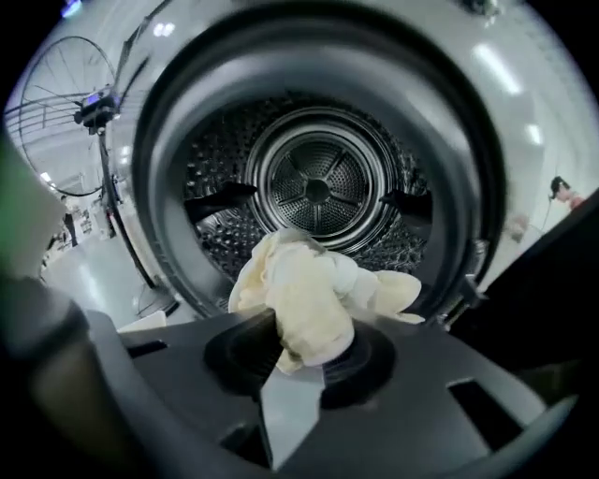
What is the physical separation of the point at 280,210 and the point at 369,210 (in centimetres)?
36.7

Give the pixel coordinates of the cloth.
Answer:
(308, 300)

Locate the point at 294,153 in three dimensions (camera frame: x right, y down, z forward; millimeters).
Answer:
(-34, -315, 510)

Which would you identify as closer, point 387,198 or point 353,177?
point 387,198

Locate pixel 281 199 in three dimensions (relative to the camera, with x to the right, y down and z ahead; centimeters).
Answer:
(-9.2, -14.8, 58.9)

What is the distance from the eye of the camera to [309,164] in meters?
0.518

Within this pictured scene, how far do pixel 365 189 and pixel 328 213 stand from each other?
17.4 centimetres

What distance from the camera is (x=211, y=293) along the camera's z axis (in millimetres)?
247

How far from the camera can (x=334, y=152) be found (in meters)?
0.484

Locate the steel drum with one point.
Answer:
(318, 178)

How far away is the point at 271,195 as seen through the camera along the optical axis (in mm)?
582

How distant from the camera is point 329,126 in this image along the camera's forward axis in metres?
0.436

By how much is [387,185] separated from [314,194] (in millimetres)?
279

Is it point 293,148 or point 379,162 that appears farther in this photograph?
point 293,148

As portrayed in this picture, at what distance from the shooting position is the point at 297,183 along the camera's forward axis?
556 mm

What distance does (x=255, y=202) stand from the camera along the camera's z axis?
1.855 feet

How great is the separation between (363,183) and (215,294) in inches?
22.67

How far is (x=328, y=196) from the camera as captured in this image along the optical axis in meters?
0.554

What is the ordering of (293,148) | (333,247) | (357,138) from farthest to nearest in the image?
(333,247)
(293,148)
(357,138)
